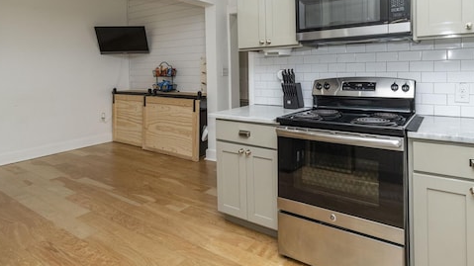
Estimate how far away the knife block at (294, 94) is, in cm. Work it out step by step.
Opposite edges: (292, 82), (292, 109)
Real span ≈ 22.7 cm
Span in pixels = 109 - 82 = 27 px
Focal length ≈ 300 px
Distance from the camera = focal length × real span / span in pixels = 300 × 22.7 / 27 = 252.2 cm
